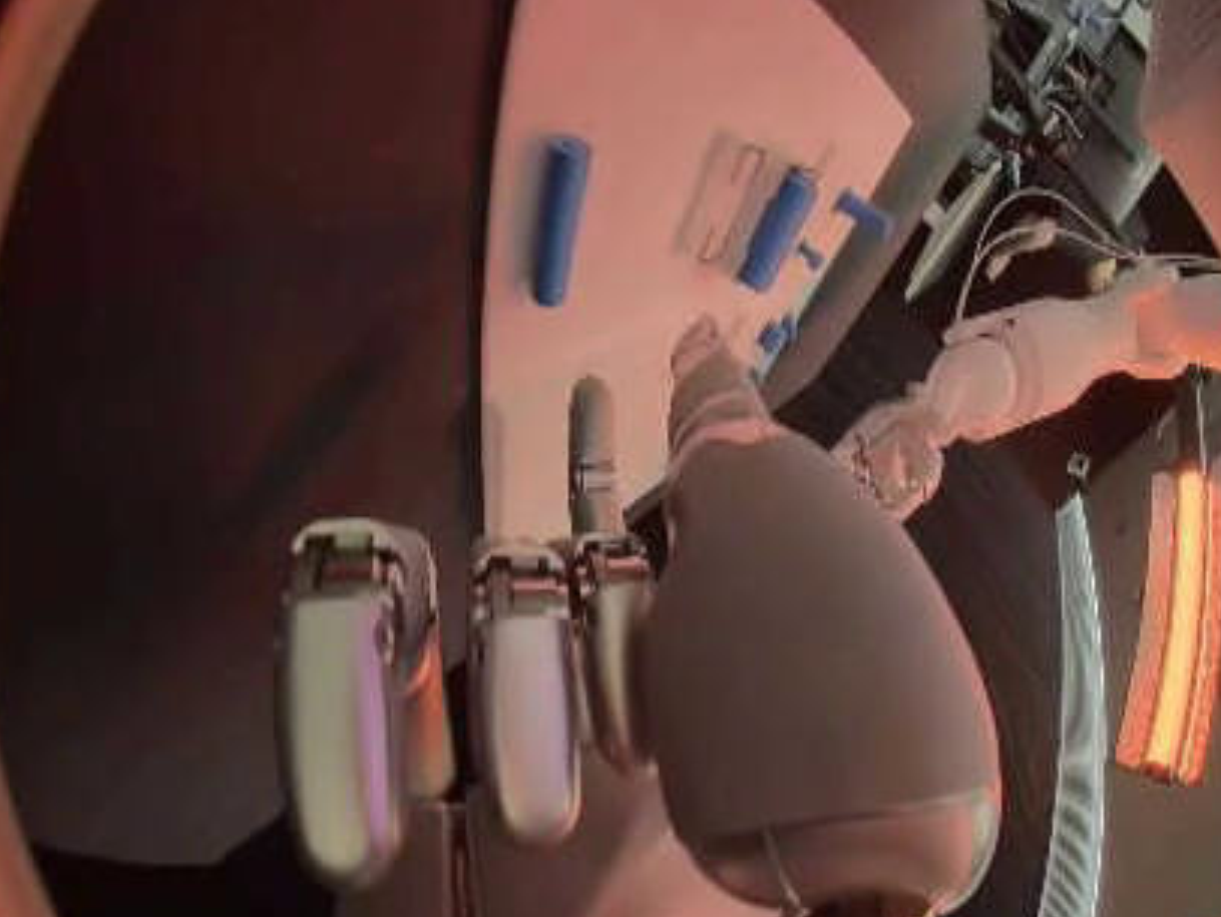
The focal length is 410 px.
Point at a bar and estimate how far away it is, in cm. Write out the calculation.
Pixel: (566, 220)
Opposite edges: (545, 304), (570, 138)
Apparent size = sqrt((570 - 545)^2 + (304 - 138)^2) = 168 px
Real size: about 4.8 cm
Depth = focal length * real size / apparent size = 410 * 4.8 / 168 = 11.7 cm
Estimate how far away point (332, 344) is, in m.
0.098
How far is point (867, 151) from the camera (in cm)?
26.5
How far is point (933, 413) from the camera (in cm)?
38.8
